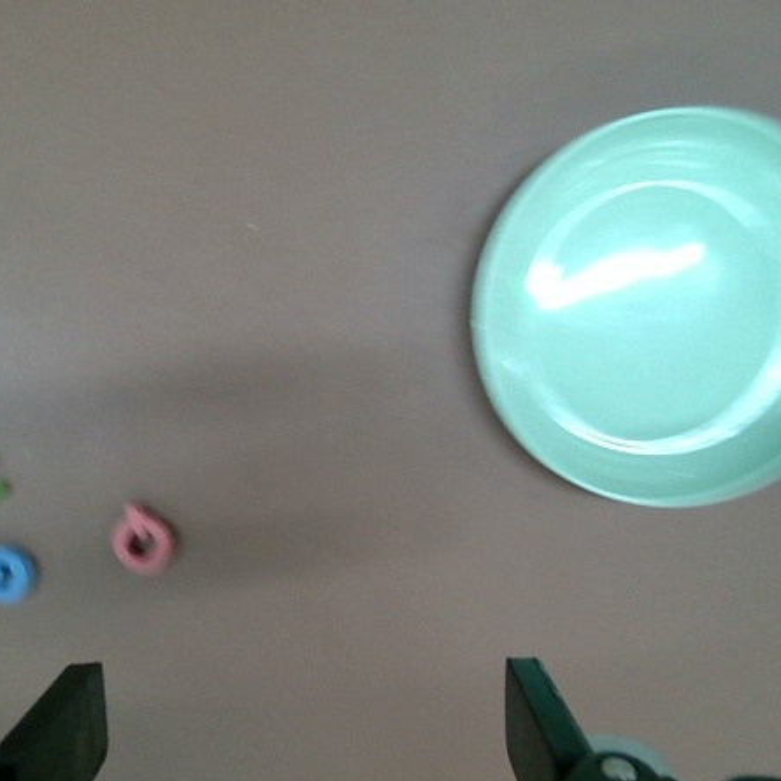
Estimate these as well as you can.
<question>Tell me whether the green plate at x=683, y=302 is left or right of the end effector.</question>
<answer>right</answer>
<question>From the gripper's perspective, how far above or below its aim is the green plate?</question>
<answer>up 101 millimetres</answer>
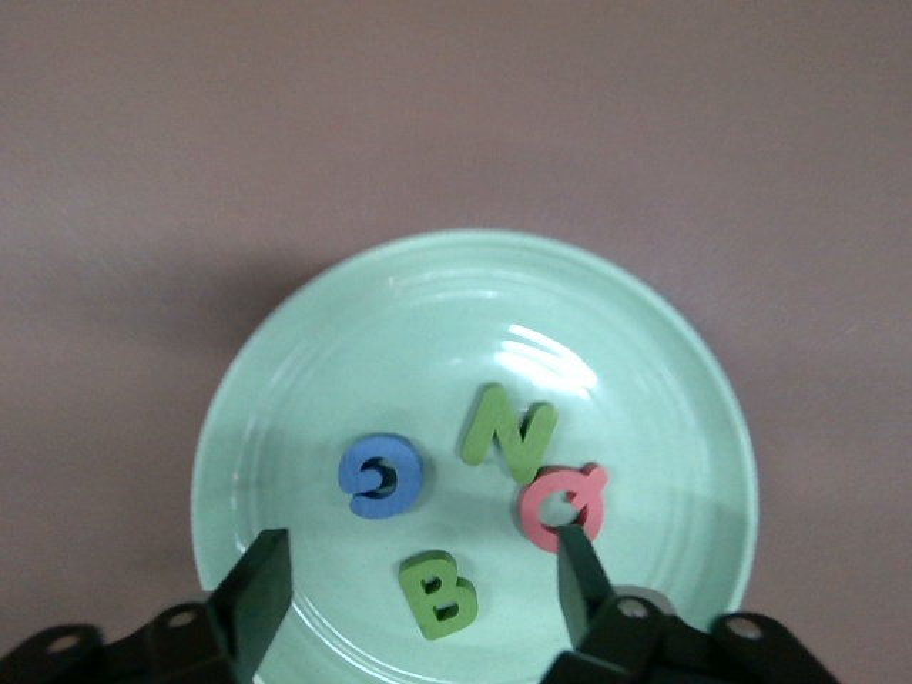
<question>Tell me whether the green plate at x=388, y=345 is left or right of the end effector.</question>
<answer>left</answer>
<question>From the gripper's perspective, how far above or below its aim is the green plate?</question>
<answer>up 54 millimetres</answer>
